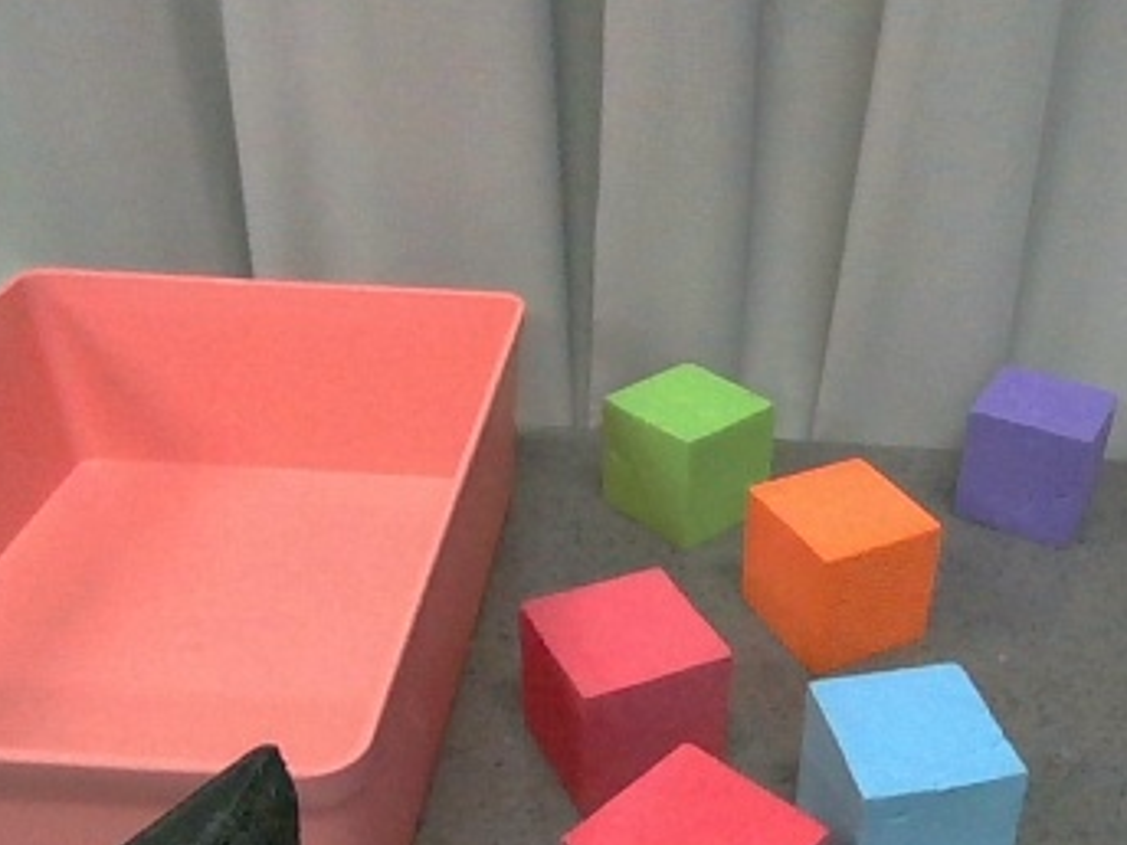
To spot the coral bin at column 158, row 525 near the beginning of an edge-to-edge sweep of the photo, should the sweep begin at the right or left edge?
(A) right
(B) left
B
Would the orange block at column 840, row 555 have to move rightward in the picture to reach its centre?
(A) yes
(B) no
B
